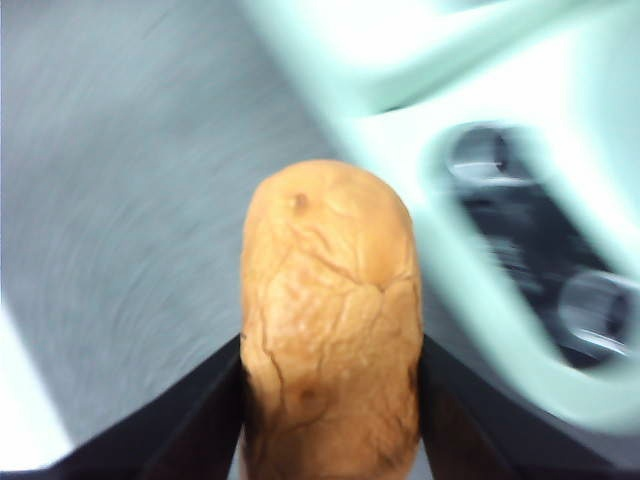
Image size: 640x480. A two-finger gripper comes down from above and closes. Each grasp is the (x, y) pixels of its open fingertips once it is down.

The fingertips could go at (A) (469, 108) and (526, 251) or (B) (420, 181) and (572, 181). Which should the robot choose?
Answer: B

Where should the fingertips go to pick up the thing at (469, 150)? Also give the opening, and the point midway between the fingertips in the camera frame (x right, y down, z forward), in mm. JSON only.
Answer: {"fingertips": [[447, 173], [544, 171]], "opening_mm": 45, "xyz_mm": [78, -31, 210]}

